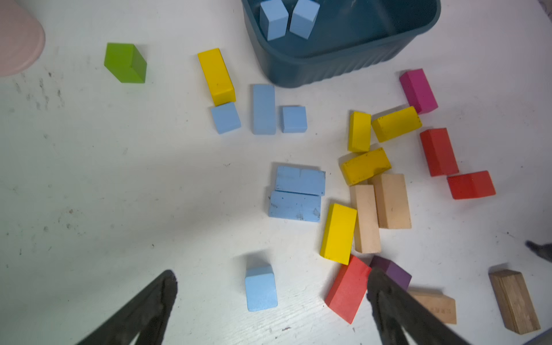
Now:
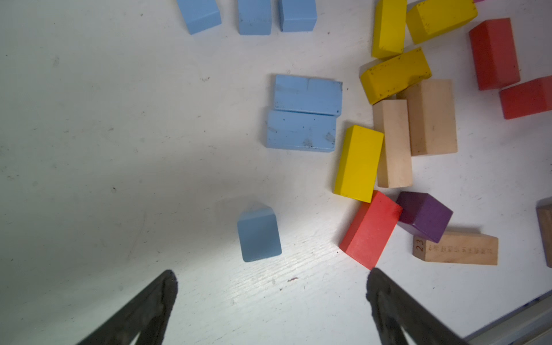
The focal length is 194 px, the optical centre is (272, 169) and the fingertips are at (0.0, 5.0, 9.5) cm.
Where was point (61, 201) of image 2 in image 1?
[113, 253]
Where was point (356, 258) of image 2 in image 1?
[338, 312]
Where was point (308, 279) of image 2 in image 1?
[299, 329]
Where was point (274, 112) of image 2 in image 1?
[275, 192]
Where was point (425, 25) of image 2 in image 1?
[384, 132]
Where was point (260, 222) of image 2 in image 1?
[262, 277]
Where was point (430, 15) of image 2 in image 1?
[387, 126]
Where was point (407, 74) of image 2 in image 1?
[373, 166]
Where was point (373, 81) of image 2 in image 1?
[348, 171]
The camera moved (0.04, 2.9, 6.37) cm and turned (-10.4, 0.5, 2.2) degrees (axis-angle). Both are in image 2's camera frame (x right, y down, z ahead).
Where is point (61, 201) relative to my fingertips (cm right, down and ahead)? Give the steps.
In image 1: (113, 253)
Lens distortion: small
With the camera's turn undone = (113, 253) rotated by (10.4, -0.5, -2.2) degrees = (123, 220)
Disparity in x = 123 - 61 = 62 px
Pixels from centre = 123 - 272 = -149 px
Depth = (focal length * move right - pixels from centre * move ahead) / disparity = (194 * 0.04 - (-149) * 6.37) / 62 = (7.76 - (-949.13)) / 62 = 956.89 / 62 = 15.4 cm
Right of the camera: about -16.8 cm
Down from the camera: about 2.3 cm
From the fingertips = (right, down, depth) - fingertips = (-16.8, 2.3, 15.4) - (0.0, 5.0, 9.5) = (-16.8, -2.7, 5.9) cm
Would the fingertips close on that exact spot? no
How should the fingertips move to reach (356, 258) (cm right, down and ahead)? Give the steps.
In image 1: (338, 312)
Lens distortion: small
With the camera's turn undone = (338, 312) rotated by (10.4, -0.5, -2.2) degrees = (334, 261)
Disparity in x = 334 - 356 = -22 px
Pixels from centre = 334 - 272 = 62 px
Depth = (focal length * move right - pixels from centre * move ahead) / disparity = (194 * 0.04 - 62 * 6.37) / (-22) = (7.76 - 394.94) / (-22) = -387.18 / (-22) = 17.6 cm
Right of the camera: about 7.6 cm
Down from the camera: about 7.6 cm
From the fingertips = (right, down, depth) - fingertips = (7.6, 7.6, 17.6) - (0.0, 5.0, 9.5) = (7.6, 2.6, 8.1) cm
Would the fingertips close on that exact spot? no
